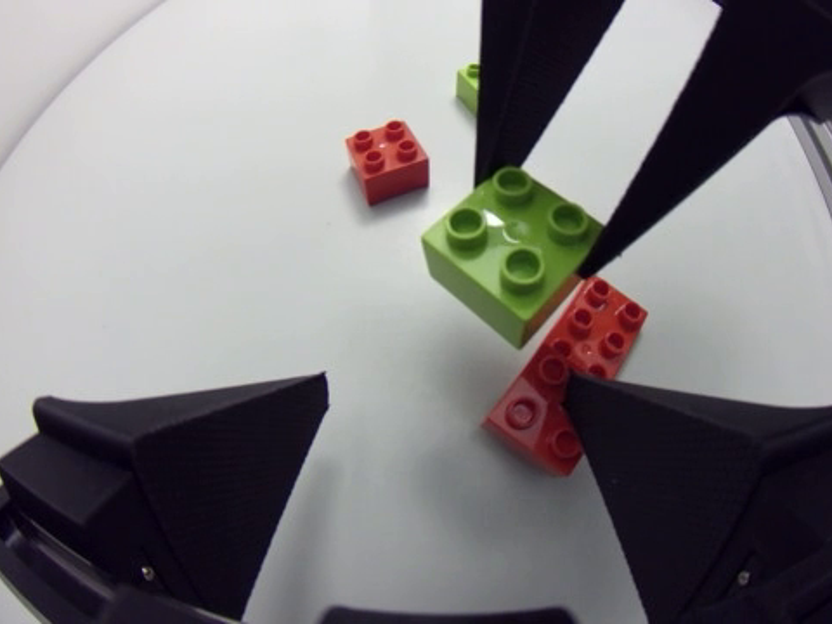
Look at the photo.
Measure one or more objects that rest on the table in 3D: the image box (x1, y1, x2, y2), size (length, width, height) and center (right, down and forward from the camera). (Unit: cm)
1. red toy brick: [345, 120, 430, 205], [3.2, 3.2, 2.3], [-1.5, -7.0, 17.5] cm

